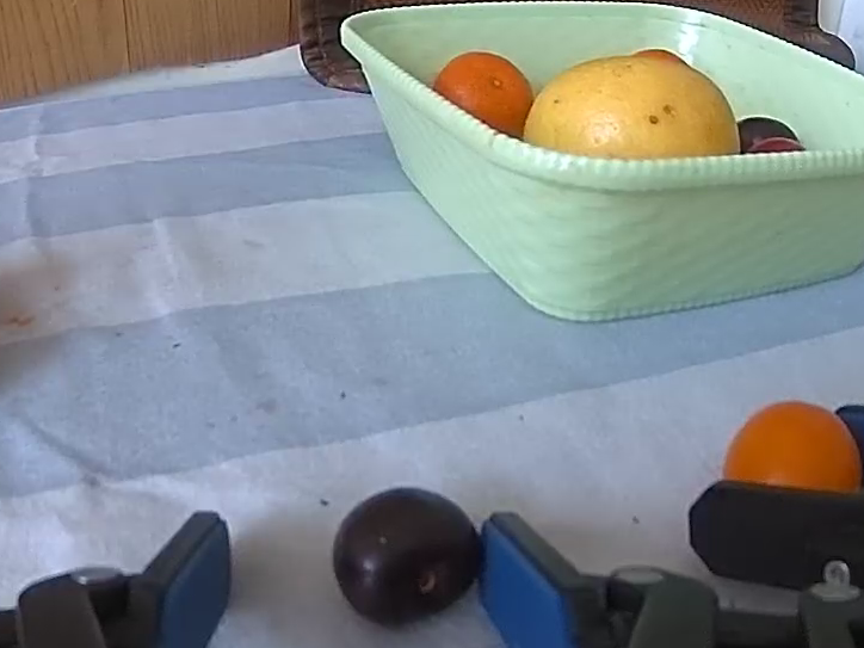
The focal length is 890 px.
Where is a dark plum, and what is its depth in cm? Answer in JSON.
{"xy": [407, 549], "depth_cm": 14.8}
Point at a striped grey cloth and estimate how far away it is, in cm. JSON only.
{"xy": [228, 312], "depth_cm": 24.2}
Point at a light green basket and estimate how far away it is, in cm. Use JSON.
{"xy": [586, 236], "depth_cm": 21.3}
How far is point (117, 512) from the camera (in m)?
0.178
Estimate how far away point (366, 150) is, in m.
0.347
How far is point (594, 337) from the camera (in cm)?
23.3
